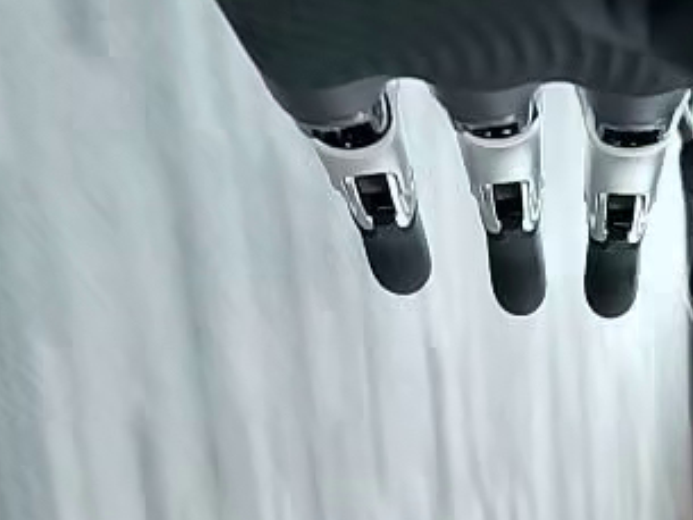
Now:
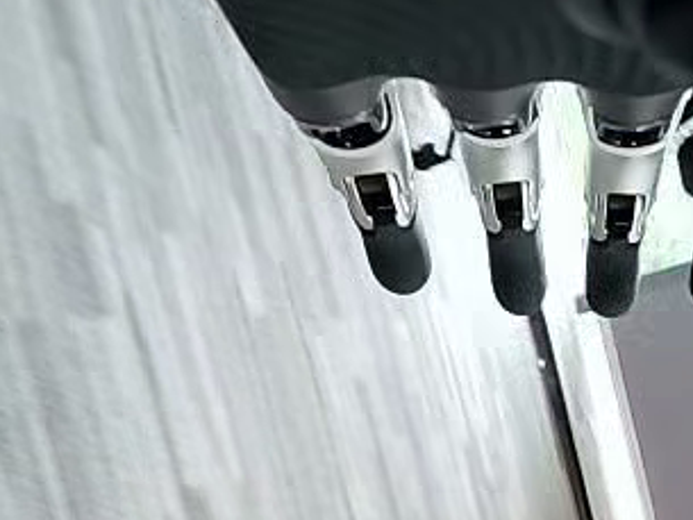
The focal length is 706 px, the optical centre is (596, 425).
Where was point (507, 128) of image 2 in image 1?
on the gripper
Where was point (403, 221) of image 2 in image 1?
on the gripper
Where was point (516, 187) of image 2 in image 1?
on the gripper
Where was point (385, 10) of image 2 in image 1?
on the gripper
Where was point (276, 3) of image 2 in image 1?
on the gripper
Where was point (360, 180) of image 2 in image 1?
on the gripper
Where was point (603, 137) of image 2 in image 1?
on the gripper
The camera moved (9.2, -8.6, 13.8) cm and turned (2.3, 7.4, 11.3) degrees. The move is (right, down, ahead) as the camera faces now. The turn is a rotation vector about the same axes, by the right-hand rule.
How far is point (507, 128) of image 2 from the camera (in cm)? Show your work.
In image 1: it moves with the camera, so can't triangulate
Estimated depth ≈ 13.3 cm
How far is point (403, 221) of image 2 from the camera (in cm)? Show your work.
In image 1: it moves with the camera, so can't triangulate
Estimated depth ≈ 15.9 cm
